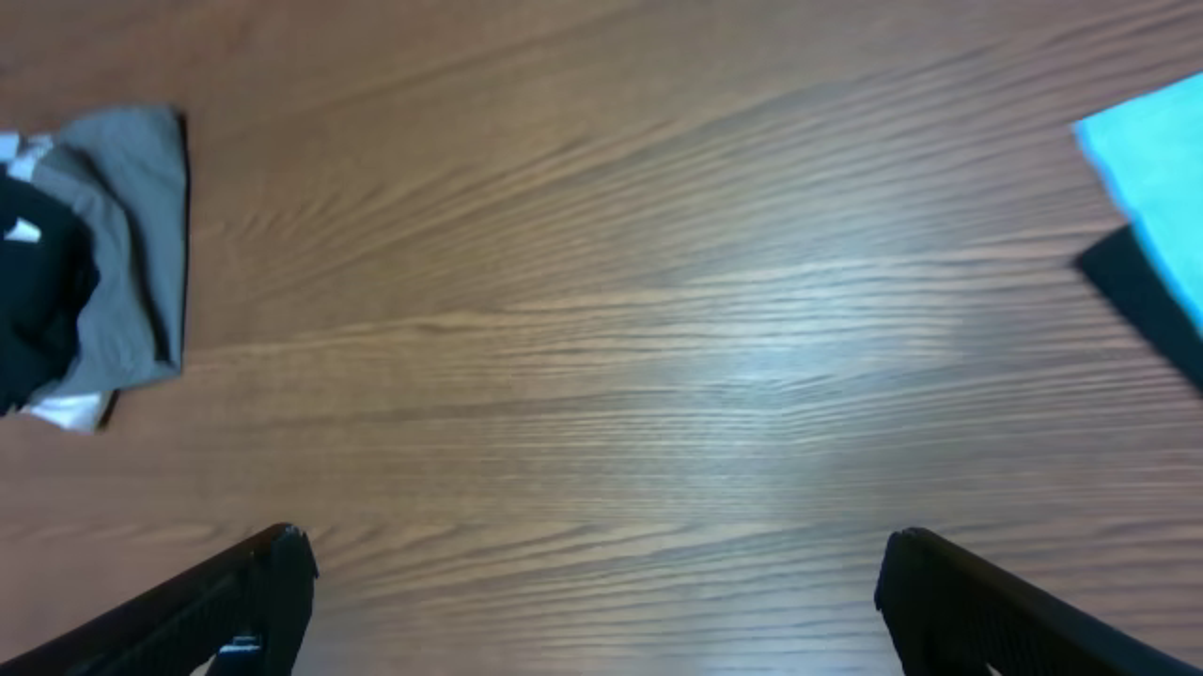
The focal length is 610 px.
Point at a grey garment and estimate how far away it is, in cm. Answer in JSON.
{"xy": [115, 166], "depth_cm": 59.4}
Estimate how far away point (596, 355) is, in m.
0.439
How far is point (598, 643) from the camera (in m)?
0.419
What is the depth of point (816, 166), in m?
0.398
